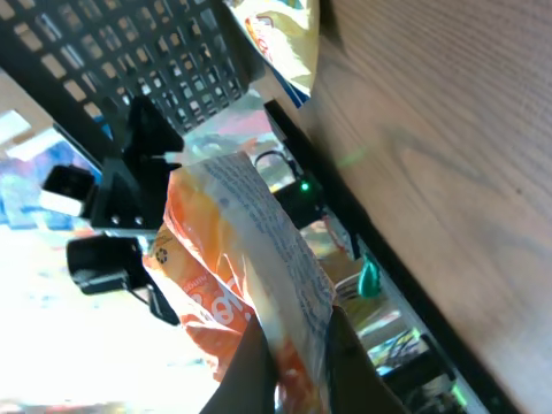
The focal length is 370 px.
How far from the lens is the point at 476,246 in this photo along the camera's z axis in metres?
0.216

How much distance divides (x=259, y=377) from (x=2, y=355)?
1.663 metres

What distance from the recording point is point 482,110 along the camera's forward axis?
0.156m

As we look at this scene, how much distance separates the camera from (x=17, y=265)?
109.1cm

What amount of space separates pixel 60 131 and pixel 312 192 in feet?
0.956

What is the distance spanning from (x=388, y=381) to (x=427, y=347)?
0.048m

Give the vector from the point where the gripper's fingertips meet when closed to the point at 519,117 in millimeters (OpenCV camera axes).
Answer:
(90, -68, 43)

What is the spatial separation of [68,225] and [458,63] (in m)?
1.127

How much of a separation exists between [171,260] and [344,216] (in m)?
0.364

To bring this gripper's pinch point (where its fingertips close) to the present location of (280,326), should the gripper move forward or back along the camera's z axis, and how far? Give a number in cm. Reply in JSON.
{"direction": "back", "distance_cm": 1.9}

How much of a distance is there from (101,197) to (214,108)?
0.882 feet

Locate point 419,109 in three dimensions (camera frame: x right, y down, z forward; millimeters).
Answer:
(80, -54, 205)

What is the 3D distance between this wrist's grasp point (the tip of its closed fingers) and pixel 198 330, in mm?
23

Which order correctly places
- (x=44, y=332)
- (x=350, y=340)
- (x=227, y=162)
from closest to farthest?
(x=350, y=340)
(x=227, y=162)
(x=44, y=332)

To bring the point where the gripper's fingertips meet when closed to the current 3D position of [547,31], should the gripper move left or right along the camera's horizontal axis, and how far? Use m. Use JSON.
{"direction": "right", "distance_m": 0.081}

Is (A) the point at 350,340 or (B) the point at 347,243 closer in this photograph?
(A) the point at 350,340

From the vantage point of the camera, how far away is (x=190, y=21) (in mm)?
441

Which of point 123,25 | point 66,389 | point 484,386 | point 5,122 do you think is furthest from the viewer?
point 66,389

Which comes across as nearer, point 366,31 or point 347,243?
point 366,31

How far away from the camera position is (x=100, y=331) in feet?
4.787

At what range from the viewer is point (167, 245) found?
0.096 m

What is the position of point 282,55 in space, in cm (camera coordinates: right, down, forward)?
(0.5, -10.4, 25.6)

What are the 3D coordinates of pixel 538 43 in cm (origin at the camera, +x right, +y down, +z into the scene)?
(8.5, -5.3, 11.6)

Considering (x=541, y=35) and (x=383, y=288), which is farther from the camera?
(x=383, y=288)

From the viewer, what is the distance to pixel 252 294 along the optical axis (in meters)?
0.079

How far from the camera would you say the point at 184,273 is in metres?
0.095

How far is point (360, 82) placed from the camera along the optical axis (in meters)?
0.261
